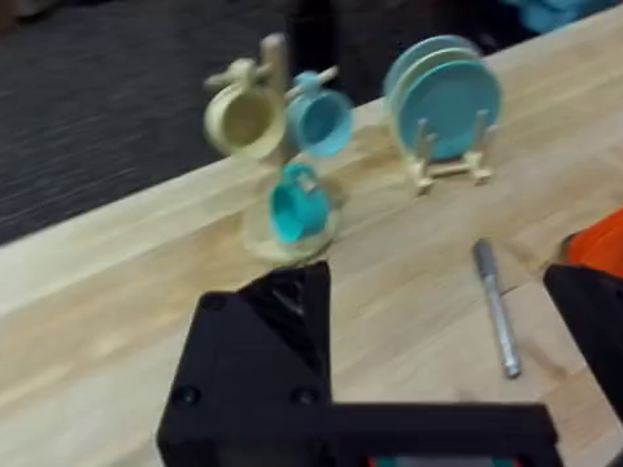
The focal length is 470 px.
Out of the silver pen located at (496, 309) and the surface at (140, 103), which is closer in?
The silver pen located at (496, 309)
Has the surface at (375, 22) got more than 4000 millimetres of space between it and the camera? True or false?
False
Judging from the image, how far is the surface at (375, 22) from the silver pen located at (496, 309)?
2294 millimetres
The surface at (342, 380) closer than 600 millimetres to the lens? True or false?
True
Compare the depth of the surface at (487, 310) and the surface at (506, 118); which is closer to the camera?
The surface at (487, 310)
